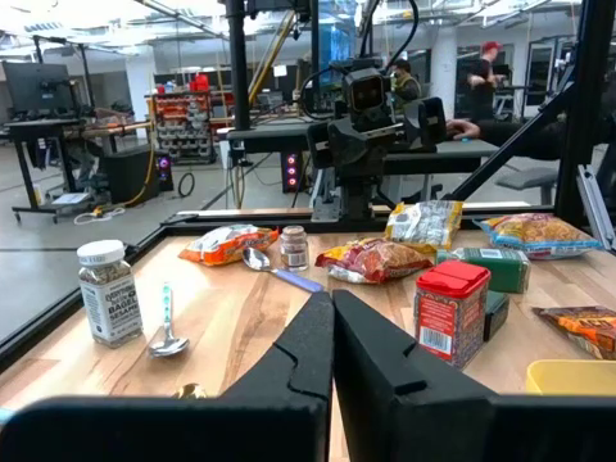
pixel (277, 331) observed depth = 18.0 in.
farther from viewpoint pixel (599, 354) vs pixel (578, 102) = Pixel (578, 102).
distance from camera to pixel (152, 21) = 180.8 in.
